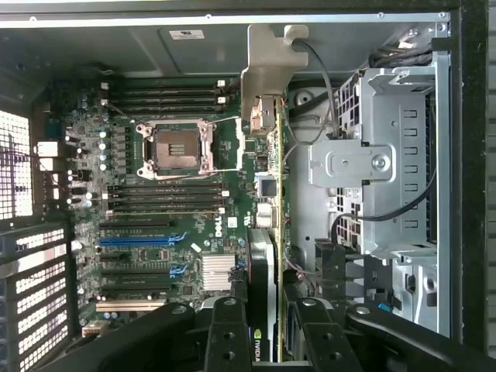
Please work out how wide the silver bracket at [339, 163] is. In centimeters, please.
4.9 cm
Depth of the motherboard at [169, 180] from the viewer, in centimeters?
38.9 cm
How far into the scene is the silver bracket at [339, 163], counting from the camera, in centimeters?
31.3 cm
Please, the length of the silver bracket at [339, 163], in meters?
0.086 m
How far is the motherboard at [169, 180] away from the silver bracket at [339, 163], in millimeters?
209 mm
